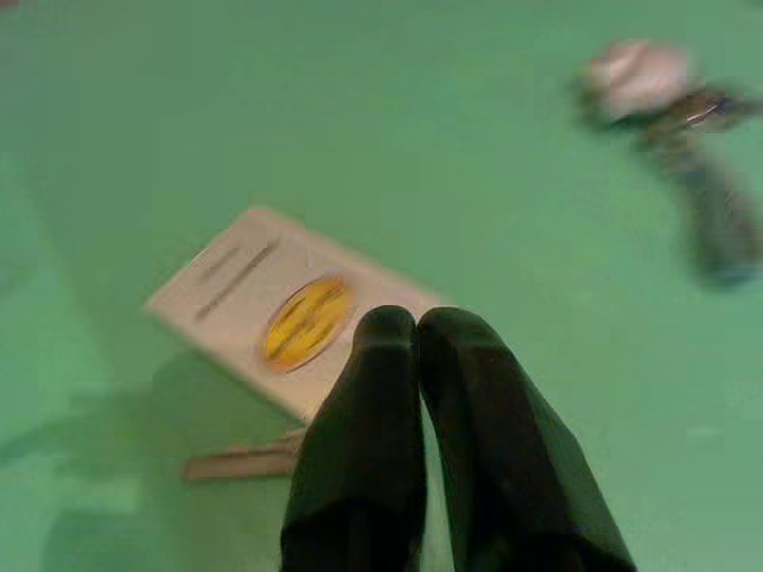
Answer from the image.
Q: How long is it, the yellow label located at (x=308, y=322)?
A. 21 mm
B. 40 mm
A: B
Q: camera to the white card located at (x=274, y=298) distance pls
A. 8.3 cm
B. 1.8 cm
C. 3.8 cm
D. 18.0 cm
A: D
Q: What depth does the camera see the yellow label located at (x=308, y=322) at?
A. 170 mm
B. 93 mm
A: A
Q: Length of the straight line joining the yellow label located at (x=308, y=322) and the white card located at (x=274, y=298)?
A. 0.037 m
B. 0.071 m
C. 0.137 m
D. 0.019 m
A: D
